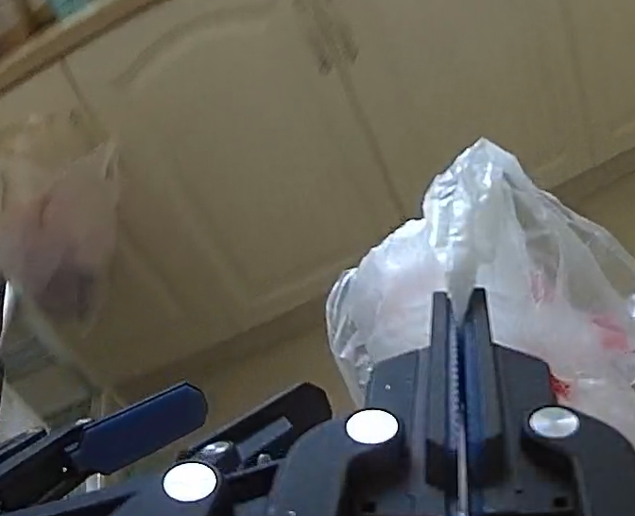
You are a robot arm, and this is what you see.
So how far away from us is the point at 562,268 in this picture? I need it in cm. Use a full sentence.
The point at 562,268 lies at roughly 14.1cm from the camera.
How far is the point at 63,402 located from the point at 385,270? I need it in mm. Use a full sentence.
The vector from the point at 63,402 to the point at 385,270 has a length of 873mm.
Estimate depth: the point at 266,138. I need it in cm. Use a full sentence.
The point at 266,138 appears at a camera distance of 99.0cm.
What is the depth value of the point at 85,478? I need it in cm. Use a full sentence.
From the viewpoint of this photo, the point at 85,478 is 18.5cm away.
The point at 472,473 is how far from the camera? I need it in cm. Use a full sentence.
The estimated depth of the point at 472,473 from the camera is 7.9cm.
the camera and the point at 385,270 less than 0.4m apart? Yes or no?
Yes.
